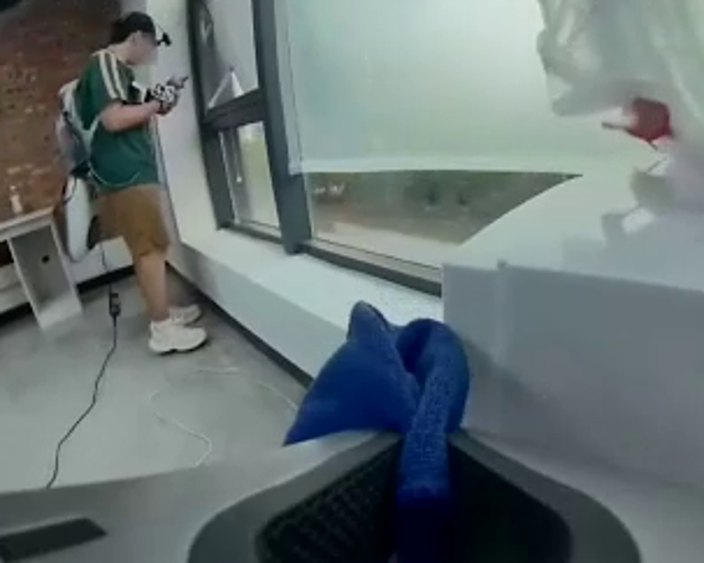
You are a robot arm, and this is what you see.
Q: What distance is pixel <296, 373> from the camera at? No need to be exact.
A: 146 centimetres.
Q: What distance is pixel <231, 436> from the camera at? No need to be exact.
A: 126 centimetres.
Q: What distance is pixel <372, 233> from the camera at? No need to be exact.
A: 142 centimetres.
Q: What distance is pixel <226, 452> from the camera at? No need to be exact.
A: 120 centimetres.
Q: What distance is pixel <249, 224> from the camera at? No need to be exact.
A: 221 centimetres.
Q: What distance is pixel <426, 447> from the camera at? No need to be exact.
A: 9 centimetres.
